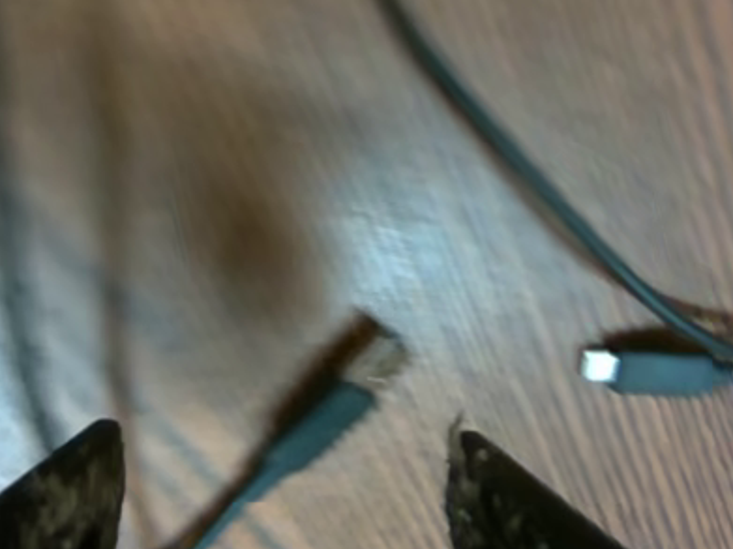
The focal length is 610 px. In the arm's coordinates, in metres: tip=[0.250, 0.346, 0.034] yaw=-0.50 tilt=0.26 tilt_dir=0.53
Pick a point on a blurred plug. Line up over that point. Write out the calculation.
Blurred plug: pixel (321, 418)
Going straight down, the gripper lands at: (264, 345)
Offset right in the image ≈ 0.013 m
Offset up in the image ≈ -0.016 m
Image right, in the arm's axes = (cos(yaw), sin(yaw)) = (cos(-0.50), sin(-0.50)) = (0.878, -0.479)
Image up, in the arm's axes = (-sin(yaw), cos(yaw)) = (0.479, 0.878)
Move = offset right * image right + offset up * image up = 0.013 * (0.878, -0.479) + (-0.016) * (0.479, 0.878) = (0.004, -0.020) m
Target = tip + move = (0.250, 0.346) + (0.004, -0.020) = (0.254, 0.326) m
Length of the move = sqrt(0.004^2 + (-0.020)^2) = 0.02040 m
Lined up to begin with (within 0.02 m)? 0.02040 >= 0.02, so no
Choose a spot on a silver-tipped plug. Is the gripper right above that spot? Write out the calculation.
Silver-tipped plug: pixel (668, 370)
Going straight down, the gripper lands at: (264, 345)
Offset right in the image ≈ 0.098 m
Offset up in the image ≈ -0.009 m
Image right, in the arm's axes = (cos(yaw), sin(yaw)) = (cos(-0.50), sin(-0.50)) = (0.878, -0.479)
Image up, in the arm's axes = (-sin(yaw), cos(yaw)) = (0.479, 0.878)
Move = offset right * image right + offset up * image up = 0.098 * (0.878, -0.479) + (-0.009) * (0.479, 0.878) = (0.082, -0.055) m
Target = tip + move = (0.250, 0.346) + (0.082, -0.055) = (0.332, 0.291) m
Length of the move = sqrt(0.082^2 + (-0.055)^2) = 0.099 m
Lined up (within 0.02 m)? 0.099 >= 0.02, so no
